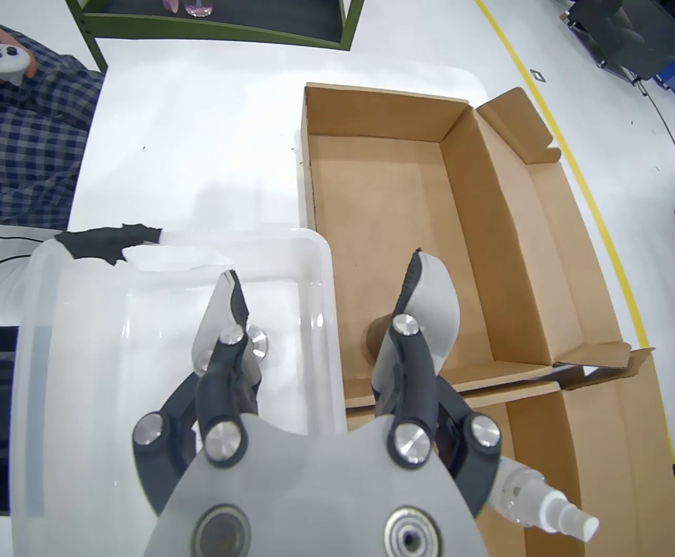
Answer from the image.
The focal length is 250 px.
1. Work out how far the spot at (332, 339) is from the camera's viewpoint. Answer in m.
0.167
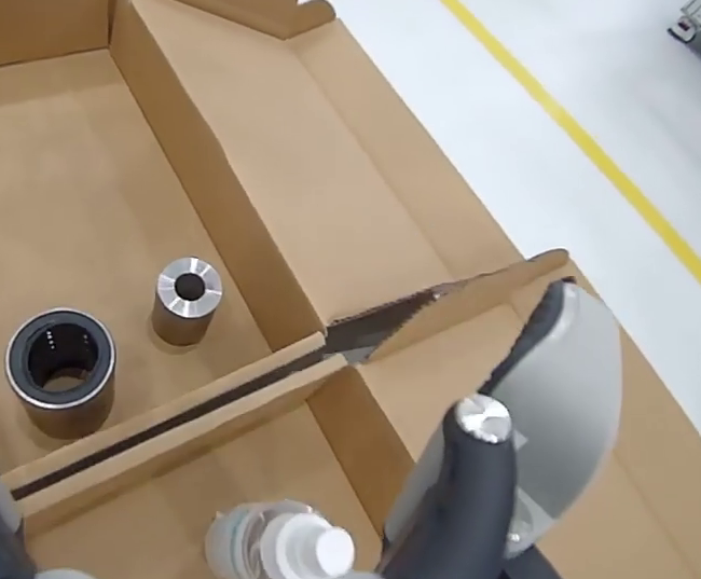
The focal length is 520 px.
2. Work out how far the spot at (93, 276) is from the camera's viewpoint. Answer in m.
0.315
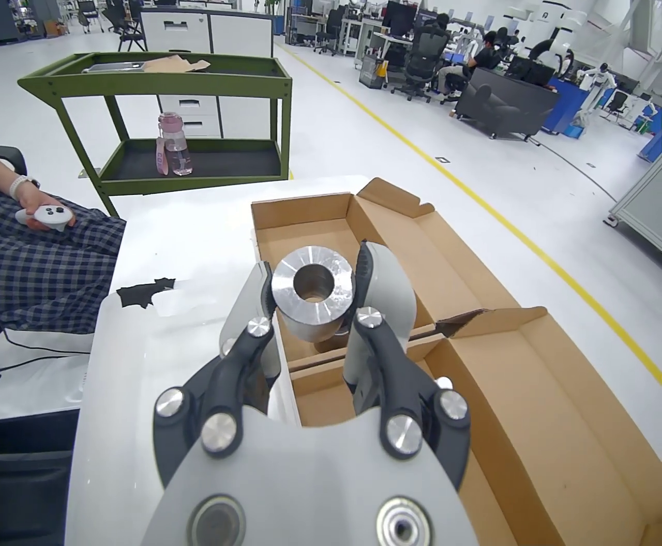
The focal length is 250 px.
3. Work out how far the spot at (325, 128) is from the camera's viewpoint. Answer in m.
2.485
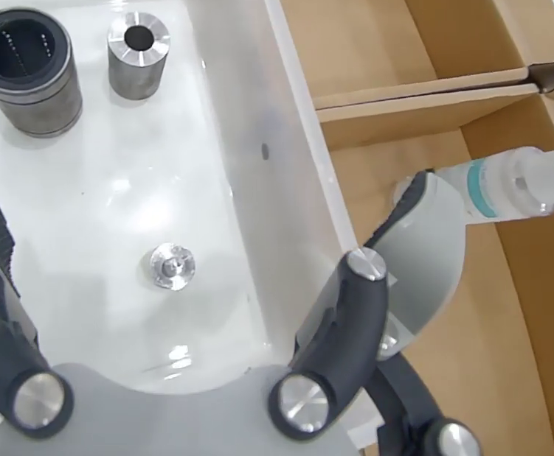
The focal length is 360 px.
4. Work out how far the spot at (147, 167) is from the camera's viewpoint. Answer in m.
0.228
